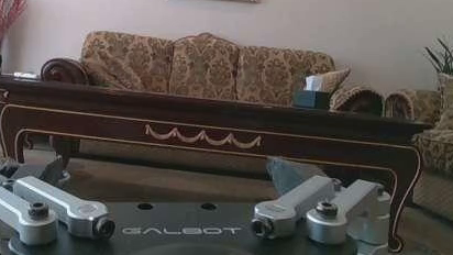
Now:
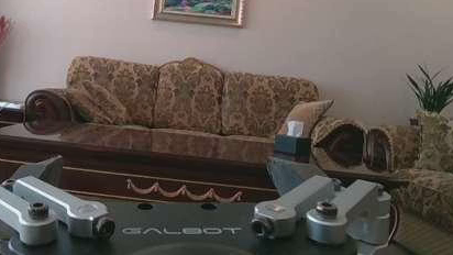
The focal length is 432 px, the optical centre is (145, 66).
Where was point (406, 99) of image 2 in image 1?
[425, 71]
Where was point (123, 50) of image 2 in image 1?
[138, 25]
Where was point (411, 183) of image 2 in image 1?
[433, 140]
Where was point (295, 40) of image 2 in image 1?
[310, 14]
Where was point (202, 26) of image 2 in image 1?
[217, 2]
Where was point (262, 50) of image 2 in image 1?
[277, 25]
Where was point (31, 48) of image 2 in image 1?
[46, 25]
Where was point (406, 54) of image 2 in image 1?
[424, 28]
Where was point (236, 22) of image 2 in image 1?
out of view
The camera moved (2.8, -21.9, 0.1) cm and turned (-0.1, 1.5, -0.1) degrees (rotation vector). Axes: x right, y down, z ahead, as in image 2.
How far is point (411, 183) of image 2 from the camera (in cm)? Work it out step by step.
Same point in image 1: (433, 140)
Lens distortion: small
With the camera's turn undone = (433, 140) rotated by (0.1, -1.5, 0.1) degrees = (417, 138)
Parallax in y = 138 - 183 = -45 px
Pixels from centre = 138 - 66 = 72 px
Depth = (focal length * move down - pixels from centre * move ahead) / parallax = (432 * (-21.9) - 72 * 0.1) / (-45) = (-9460.8 - 7.2) / (-45) = -9468 / (-45) = 210.4 cm
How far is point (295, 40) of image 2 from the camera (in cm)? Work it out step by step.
Same point in image 1: (310, 14)
Lens distortion: small
With the camera's turn undone = (310, 14) rotated by (0.1, -1.5, 0.1) degrees = (297, 14)
Parallax in y = 14 - 40 = -26 px
Pixels from centre = 14 - 66 = -52 px
Depth = (focal length * move down - pixels from centre * move ahead) / parallax = (432 * (-21.9) - (-52) * 0.1) / (-26) = (-9460.8 - (-5.2)) / (-26) = -9455.6 / (-26) = 363.7 cm
